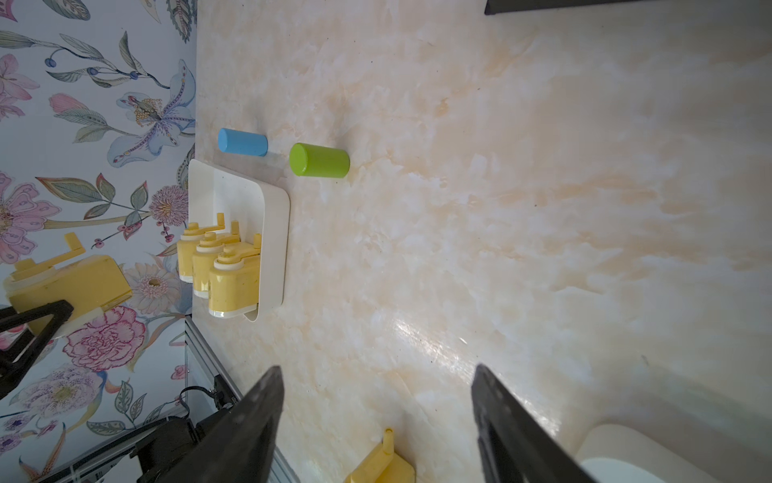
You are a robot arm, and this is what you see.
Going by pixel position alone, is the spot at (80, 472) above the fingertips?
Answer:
no
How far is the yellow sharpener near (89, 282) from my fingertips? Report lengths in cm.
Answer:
39 cm
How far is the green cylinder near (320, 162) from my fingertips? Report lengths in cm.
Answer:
21 cm
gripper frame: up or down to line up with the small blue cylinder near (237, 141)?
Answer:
up
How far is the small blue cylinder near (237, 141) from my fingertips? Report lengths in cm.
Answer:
36 cm
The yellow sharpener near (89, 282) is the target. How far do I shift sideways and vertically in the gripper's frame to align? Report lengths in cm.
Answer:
left by 33 cm, down by 10 cm
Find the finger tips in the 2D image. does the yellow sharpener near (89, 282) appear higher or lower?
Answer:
higher
